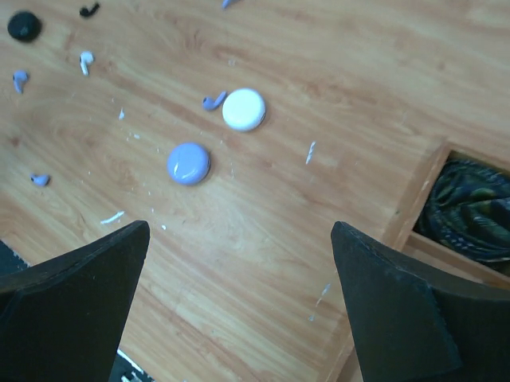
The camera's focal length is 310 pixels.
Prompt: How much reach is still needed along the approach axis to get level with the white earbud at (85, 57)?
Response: Still 13.5 inches.

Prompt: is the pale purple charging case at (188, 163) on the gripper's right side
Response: no

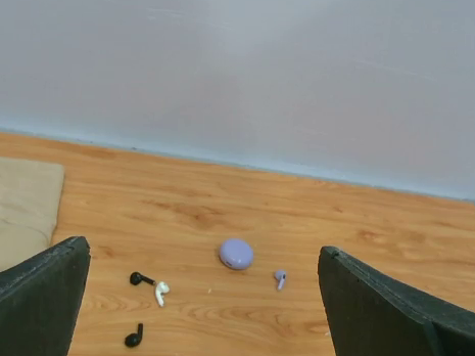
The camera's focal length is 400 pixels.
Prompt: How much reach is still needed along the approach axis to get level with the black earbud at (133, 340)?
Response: Still 3.2 inches.

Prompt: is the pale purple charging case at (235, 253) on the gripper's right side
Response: yes

